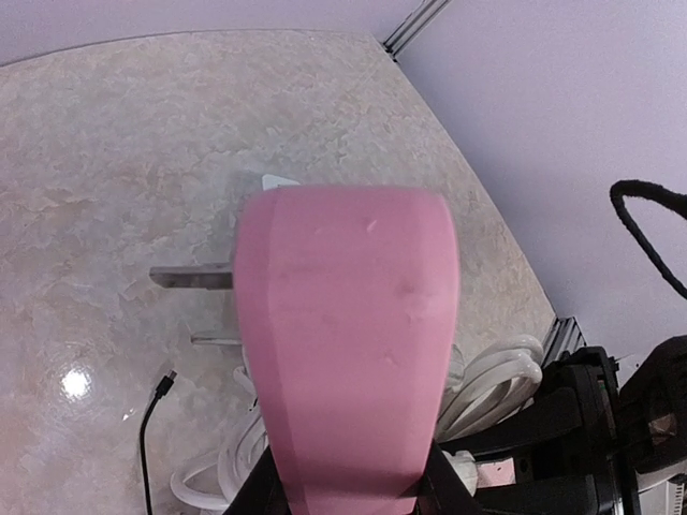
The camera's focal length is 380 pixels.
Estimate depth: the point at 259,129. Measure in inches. Around 17.3 inches.
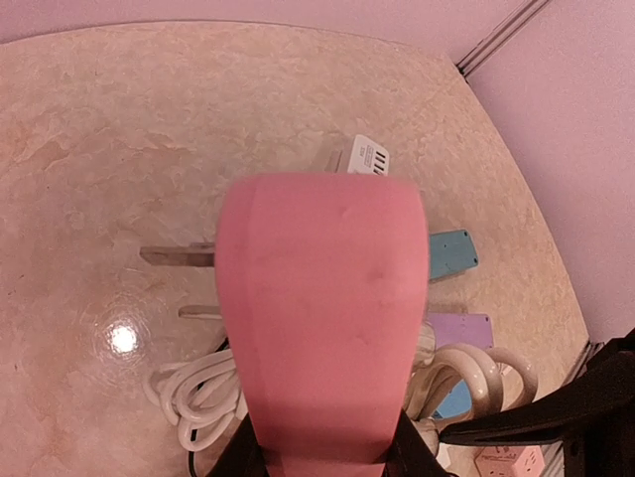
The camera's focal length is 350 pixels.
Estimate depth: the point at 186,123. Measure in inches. Around 13.0 inches.
